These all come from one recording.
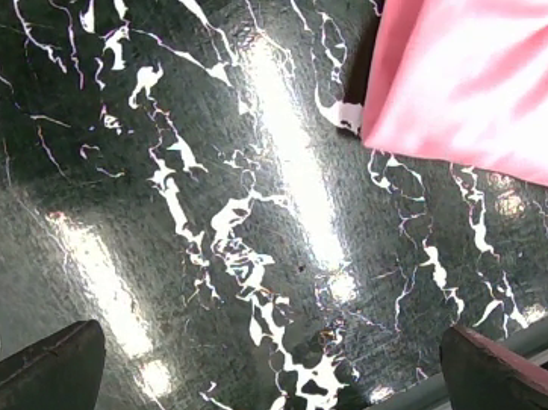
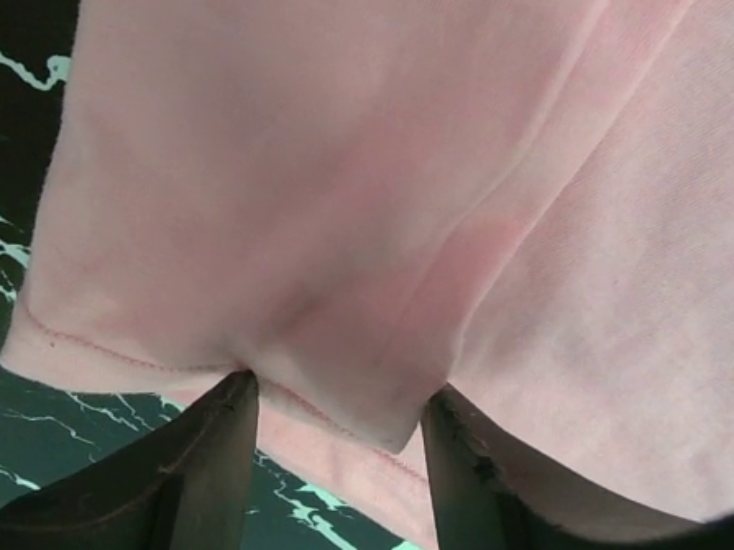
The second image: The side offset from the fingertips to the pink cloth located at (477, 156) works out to 2.5 centimetres to the right.
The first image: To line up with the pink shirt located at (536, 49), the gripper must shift right.
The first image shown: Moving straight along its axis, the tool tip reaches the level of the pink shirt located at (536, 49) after 19.3 centimetres.
